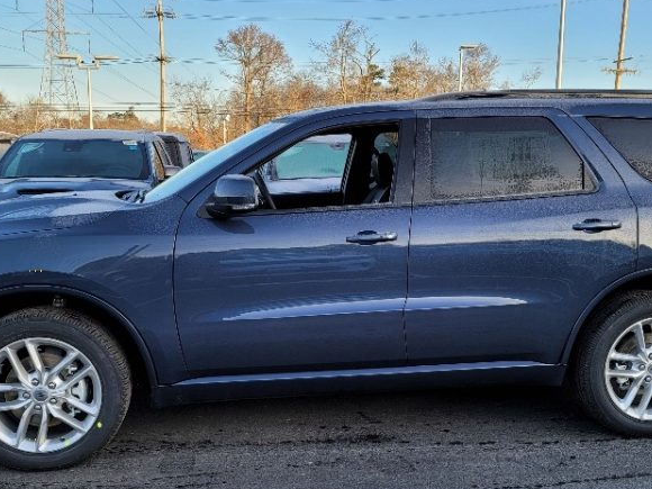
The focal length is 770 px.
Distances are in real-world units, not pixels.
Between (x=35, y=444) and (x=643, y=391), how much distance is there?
320 centimetres

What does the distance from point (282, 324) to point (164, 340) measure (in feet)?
1.92

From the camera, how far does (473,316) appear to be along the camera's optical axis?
398cm

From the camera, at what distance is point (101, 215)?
12.7 ft

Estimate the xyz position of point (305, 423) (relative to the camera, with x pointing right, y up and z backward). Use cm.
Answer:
(-12, -105, -450)

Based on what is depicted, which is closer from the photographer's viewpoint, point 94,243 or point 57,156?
point 94,243

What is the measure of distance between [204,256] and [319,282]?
0.58 meters

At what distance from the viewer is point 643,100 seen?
4.37 m

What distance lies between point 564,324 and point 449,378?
68 cm

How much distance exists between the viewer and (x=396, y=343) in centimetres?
394

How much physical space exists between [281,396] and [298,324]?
0.41 meters

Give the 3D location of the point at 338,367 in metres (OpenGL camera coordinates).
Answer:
(0.07, -0.63, -3.96)

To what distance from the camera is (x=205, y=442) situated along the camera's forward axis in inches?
166

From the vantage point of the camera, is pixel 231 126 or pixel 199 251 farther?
pixel 231 126

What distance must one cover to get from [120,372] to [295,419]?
1185 mm

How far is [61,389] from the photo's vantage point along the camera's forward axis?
3781 mm

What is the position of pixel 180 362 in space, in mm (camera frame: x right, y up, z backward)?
(-724, -589, -3848)

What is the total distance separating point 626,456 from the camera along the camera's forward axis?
3.94m

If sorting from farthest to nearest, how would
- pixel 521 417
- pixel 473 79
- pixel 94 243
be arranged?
pixel 473 79
pixel 521 417
pixel 94 243

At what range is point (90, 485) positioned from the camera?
3.67m

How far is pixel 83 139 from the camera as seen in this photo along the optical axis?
9263mm

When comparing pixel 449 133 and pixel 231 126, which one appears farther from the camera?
pixel 231 126

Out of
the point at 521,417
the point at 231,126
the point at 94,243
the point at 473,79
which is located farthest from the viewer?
the point at 231,126
